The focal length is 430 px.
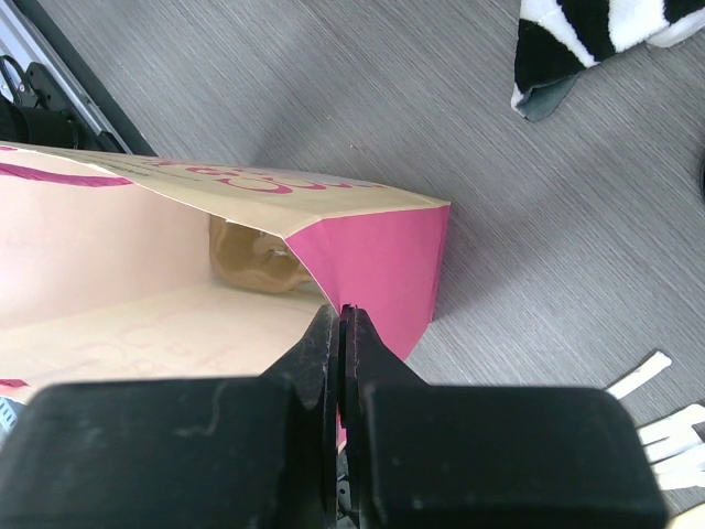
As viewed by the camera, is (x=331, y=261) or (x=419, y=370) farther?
(x=419, y=370)

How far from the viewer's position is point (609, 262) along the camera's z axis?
0.327m

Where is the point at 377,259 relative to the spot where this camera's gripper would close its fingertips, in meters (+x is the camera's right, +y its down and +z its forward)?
(0.013, -0.020, 0.044)

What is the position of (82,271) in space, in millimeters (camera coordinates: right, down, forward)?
(-175, 5, 275)

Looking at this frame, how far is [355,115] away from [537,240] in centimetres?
19.0

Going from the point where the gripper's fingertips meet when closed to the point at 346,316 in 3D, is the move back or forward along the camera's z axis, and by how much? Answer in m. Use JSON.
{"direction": "back", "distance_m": 0.021}

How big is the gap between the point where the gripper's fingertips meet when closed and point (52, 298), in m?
0.210

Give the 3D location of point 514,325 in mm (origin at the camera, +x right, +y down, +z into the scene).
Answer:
(135, 52, 362)

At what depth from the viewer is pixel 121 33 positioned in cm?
47.2

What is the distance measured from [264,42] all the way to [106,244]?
9.63 inches

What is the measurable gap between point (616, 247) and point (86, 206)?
0.372 metres

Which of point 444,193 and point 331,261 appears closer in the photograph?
point 331,261

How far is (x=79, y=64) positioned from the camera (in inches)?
19.79

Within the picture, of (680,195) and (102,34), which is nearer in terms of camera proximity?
(680,195)

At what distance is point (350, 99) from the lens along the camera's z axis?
38.5 cm

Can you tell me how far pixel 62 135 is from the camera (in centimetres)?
48.7

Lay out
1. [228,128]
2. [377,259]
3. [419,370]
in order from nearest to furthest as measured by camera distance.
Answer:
[377,259], [419,370], [228,128]

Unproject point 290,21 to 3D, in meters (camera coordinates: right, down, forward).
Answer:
(-0.059, -0.224, 0.395)

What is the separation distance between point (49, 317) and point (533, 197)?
0.347 metres

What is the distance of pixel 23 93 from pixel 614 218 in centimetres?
66.6

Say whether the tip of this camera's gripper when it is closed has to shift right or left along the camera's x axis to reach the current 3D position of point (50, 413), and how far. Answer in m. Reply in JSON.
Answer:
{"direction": "left", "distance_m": 0.021}

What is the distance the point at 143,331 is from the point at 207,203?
0.180 meters

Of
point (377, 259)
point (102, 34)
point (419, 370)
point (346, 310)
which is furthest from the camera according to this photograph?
point (102, 34)

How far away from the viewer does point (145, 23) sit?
45.6cm

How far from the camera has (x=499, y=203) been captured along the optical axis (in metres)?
0.351

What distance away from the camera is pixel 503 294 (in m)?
0.361

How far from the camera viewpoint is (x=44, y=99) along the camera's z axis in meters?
0.520
